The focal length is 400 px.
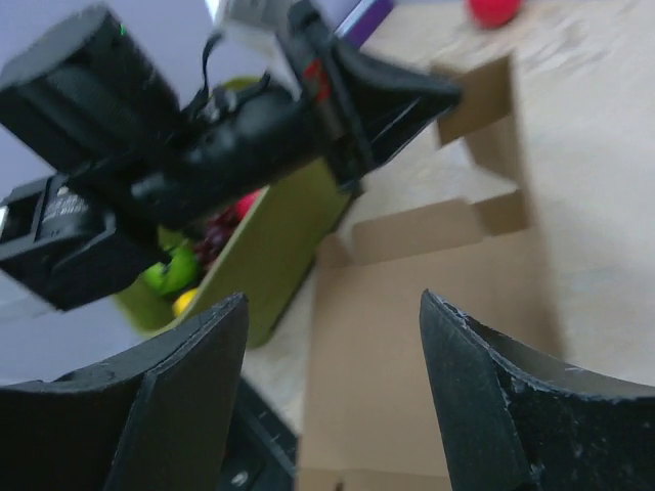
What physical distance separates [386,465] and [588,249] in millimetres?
310

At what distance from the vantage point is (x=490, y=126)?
29.3 cm

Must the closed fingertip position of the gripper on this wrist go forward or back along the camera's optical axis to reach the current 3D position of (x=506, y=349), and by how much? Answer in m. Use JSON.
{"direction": "back", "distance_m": 0.059}

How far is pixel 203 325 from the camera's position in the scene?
10.6 centimetres

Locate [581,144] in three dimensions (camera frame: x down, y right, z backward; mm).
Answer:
(-123, 283, -459)

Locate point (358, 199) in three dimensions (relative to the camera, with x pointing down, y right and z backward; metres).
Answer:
(-0.078, 0.035, -0.609)

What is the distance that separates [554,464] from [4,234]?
28.0 centimetres

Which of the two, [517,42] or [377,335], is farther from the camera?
[517,42]

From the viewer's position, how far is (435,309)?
0.406 ft

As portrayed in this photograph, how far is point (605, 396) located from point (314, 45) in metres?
0.189

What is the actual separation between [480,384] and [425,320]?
5.3cm

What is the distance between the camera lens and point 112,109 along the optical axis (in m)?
0.184

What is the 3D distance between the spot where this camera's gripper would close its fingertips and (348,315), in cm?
38.8

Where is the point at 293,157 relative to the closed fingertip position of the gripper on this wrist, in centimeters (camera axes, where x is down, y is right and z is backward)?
(-7.2, -2.3, -8.2)

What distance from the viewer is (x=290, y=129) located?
0.722 feet

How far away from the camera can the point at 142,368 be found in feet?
0.253

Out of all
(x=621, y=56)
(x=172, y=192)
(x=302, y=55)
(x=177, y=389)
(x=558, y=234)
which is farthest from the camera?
(x=621, y=56)

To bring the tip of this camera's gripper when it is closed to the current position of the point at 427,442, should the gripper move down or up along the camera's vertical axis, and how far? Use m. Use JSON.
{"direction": "down", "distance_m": 0.180}

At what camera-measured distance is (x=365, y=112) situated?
242mm

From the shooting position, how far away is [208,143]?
0.731 feet

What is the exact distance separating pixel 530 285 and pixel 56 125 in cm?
42.4

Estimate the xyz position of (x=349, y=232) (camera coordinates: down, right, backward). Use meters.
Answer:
(-0.028, 0.020, -0.590)

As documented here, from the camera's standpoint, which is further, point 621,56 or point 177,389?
point 621,56

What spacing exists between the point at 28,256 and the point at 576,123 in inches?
21.44

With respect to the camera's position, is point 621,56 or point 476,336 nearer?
point 476,336

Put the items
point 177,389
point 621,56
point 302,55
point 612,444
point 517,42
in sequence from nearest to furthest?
point 612,444 → point 177,389 → point 302,55 → point 621,56 → point 517,42

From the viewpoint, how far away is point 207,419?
103mm
